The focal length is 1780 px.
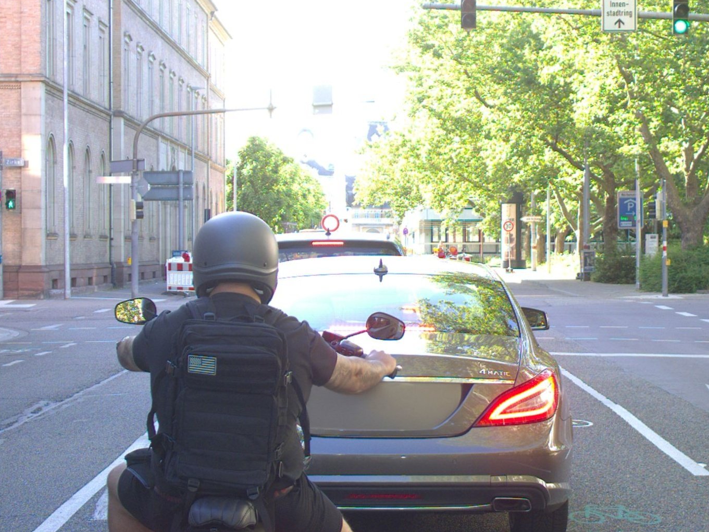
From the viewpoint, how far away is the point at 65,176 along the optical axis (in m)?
50.9

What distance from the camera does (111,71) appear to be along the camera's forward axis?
189 ft

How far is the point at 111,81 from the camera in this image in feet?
188

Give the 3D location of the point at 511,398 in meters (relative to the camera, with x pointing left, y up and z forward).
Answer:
(-0.70, -0.59, 7.97)

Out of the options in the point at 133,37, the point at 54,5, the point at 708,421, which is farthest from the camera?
the point at 133,37

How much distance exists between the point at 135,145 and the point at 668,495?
2020 inches

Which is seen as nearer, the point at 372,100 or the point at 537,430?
the point at 537,430

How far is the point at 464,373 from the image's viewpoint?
7976mm

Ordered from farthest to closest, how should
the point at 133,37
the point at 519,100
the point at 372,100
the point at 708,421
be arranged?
the point at 519,100, the point at 133,37, the point at 372,100, the point at 708,421

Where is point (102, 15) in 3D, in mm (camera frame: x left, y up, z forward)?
(7890, 7796, 56067)

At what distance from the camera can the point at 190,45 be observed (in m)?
76.0

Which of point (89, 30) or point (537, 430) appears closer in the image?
point (537, 430)

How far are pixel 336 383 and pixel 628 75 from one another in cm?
5086

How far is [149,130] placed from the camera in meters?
64.3

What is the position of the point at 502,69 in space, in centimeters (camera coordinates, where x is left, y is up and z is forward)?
(-627, 827, 7528)

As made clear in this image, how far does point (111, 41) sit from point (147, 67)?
6.55 meters

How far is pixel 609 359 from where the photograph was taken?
24.0 metres

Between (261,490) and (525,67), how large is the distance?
65.9 meters

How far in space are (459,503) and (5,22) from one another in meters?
43.1

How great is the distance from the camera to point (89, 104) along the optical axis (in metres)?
53.6

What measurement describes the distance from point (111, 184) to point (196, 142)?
20.5 meters

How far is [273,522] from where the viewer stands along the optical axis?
16.2 feet

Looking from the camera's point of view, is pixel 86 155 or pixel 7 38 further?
pixel 86 155
